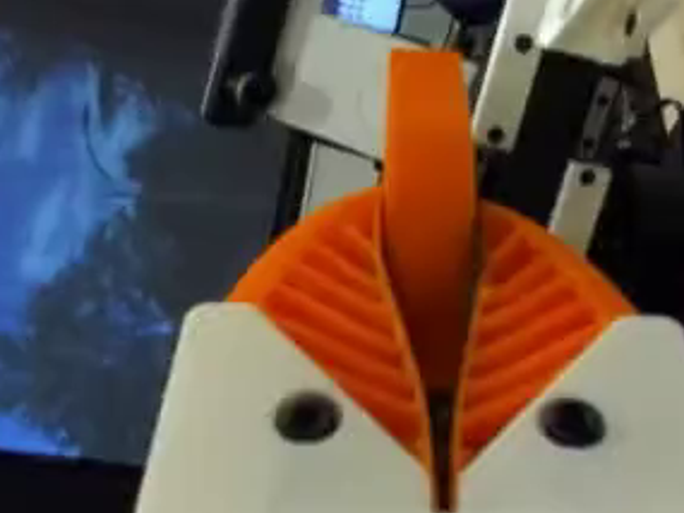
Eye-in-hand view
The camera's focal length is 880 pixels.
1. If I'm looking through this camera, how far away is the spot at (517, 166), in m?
~0.361 meters
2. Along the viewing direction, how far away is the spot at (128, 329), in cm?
~247.0 centimeters
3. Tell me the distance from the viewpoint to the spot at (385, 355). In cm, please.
~12.8 centimeters
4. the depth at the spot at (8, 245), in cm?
~250.6 centimeters
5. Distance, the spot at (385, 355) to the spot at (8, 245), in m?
~2.549 meters
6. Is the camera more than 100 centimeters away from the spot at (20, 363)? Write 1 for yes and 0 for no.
1
